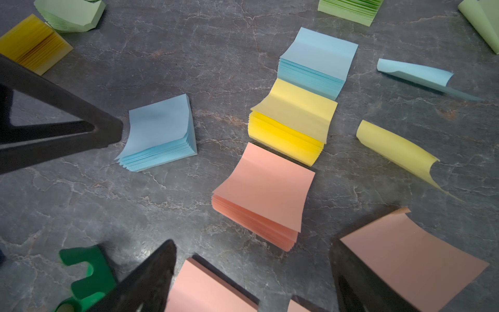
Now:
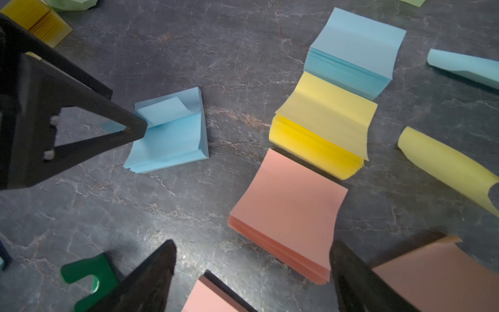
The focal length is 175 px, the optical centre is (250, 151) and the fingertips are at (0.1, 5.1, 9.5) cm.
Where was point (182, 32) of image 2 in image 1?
[173, 49]
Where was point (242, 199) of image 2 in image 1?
[224, 182]
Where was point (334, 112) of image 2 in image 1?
[302, 110]
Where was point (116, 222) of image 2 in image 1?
[110, 216]
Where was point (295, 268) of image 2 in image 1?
[272, 241]
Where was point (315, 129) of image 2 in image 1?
[284, 122]
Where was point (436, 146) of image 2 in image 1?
[387, 135]
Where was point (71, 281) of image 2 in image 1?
[67, 264]
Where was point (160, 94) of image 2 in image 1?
[153, 101]
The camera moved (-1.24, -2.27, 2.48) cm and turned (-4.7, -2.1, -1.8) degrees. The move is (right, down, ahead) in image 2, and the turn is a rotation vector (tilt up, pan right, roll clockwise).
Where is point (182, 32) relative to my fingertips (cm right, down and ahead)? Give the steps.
Match in image 1: (173, 49)
Lens distortion: small
Corrected for the turn = (173, 49) rotated by (4.7, 2.1, 1.8) degrees = (180, 28)
Disparity in y = 28 - 32 = -4 px, too small to triangulate
Depth by eye ≈ 22.8 cm
Right of the camera ≈ -9.0 cm
Down from the camera ≈ -14.5 cm
From the fingertips = (right, down, depth) - fingertips = (-9.0, -14.5, 22.8) - (0.1, 5.1, 9.5) = (-9.1, -19.6, 13.3) cm
Is that point where the fingertips would close? no
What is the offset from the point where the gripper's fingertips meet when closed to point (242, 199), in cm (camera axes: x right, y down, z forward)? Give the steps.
Match in image 1: (224, 182)
Lens distortion: small
Corrected for the turn = (224, 182) rotated by (4.7, 2.1, 1.8) degrees = (230, 167)
Disparity in y = 167 - 199 = -32 px
Pixels from centre = 167 - 151 = 16 px
Depth = (focal length × move down - pixels from centre × move ahead) / disparity = (175 × (-2.27) - 16 × 2.48) / (-32) = (-397.25 - 39.68) / (-32) = -436.93 / (-32) = 13.7 cm
Right of the camera ≈ -0.7 cm
Down from the camera ≈ 3.5 cm
From the fingertips = (right, down, depth) - fingertips = (-0.7, 3.5, 13.7) - (0.1, 5.1, 9.5) = (-0.8, -1.6, 4.2) cm
Is that point where the fingertips would close? no
